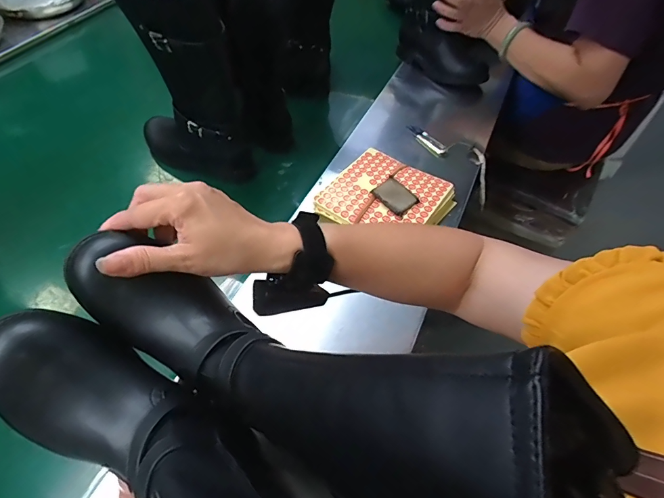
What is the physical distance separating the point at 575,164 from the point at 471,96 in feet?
1.191

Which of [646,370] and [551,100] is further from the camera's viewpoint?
[551,100]

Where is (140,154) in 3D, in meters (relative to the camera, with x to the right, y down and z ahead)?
(-0.380, -0.186, 0.738)

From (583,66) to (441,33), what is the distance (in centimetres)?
27.1

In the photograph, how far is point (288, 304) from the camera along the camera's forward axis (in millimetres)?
360

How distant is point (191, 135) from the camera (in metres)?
0.616

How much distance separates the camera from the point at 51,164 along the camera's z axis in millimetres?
773

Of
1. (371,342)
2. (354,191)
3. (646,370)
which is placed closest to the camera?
(646,370)

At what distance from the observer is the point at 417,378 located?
0.126 meters

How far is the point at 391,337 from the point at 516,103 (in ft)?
2.221

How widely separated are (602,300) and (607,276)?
21 millimetres

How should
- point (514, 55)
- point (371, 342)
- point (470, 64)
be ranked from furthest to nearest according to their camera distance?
point (470, 64) → point (514, 55) → point (371, 342)

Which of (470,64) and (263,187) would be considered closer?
(263,187)

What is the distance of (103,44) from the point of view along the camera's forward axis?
3.629 ft

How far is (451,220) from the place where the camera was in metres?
0.627

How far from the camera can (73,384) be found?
10.05 inches

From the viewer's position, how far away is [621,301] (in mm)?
251

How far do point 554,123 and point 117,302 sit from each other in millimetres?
986

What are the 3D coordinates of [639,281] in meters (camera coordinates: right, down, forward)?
(0.198, 0.021, 0.254)

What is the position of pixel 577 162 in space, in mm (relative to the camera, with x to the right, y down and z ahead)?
(629, -223, 1005)

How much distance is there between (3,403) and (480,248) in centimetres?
39.5

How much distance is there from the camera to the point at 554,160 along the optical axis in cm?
100.4

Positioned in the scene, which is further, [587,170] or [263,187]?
[587,170]
